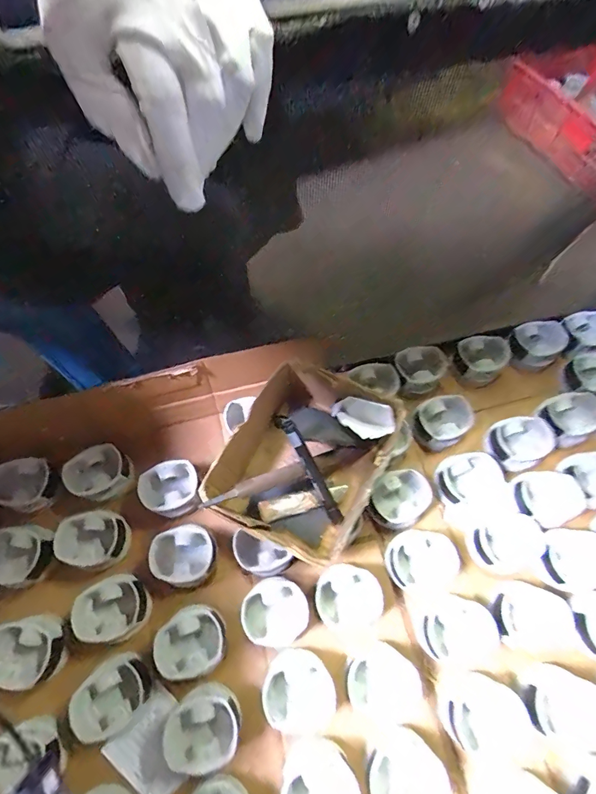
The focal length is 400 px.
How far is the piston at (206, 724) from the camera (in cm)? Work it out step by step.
Endpoints: (202, 684), (202, 777)
Actual size ~ 10.3 cm
Size in pixels = 777 - 684 = 93 px
Depth = focal length * actual size / size in pixels = 400 * 10.3 / 93 = 44.3 cm
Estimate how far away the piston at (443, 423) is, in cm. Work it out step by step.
Endpoints: (412, 423), (474, 423)
Actual size ~ 9.3 cm
Size in pixels = 474 - 412 = 62 px
Depth = focal length * actual size / size in pixels = 400 * 9.3 / 62 = 60.0 cm
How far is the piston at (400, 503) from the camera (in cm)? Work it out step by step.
Endpoints: (370, 499), (433, 499)
Actual size ~ 8.7 cm
Size in pixels = 433 - 370 = 63 px
Depth = focal length * actual size / size in pixels = 400 * 8.7 / 63 = 55.2 cm
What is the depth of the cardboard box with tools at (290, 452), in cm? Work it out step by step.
Endpoints: (343, 376), (262, 539)
Actual size ~ 23.1 cm
Size in pixels = sqrt((343 - 262)**2 + (539 - 376)**2) = 182 px
Depth = focal length * actual size / size in pixels = 400 * 23.1 / 182 = 50.8 cm
